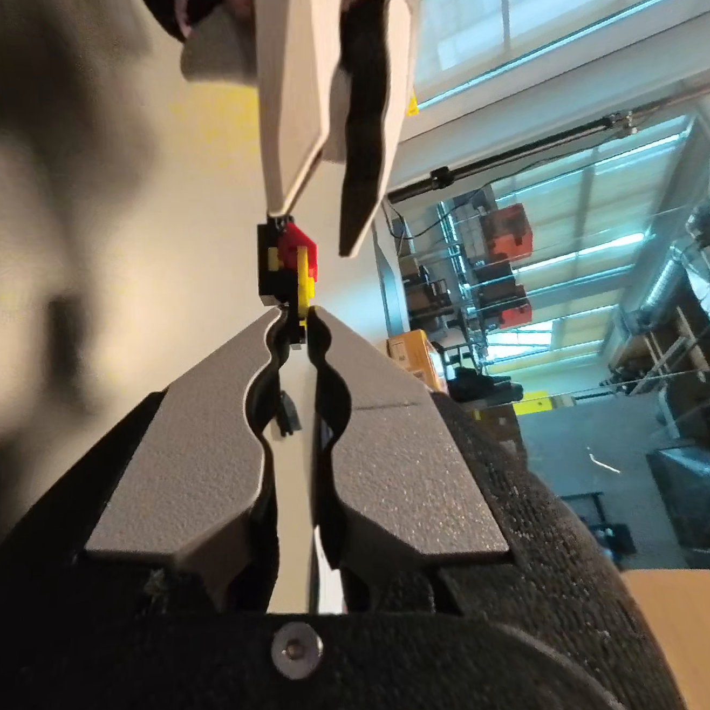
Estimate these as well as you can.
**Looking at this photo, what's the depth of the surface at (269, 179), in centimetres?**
12.3 centimetres.

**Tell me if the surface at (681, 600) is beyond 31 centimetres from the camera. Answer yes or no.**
Yes.

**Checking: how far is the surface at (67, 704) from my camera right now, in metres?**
0.043 metres.

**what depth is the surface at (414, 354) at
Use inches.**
21.2 inches.

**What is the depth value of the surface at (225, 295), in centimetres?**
21.2 centimetres.

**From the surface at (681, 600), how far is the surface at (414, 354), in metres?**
0.329 metres.

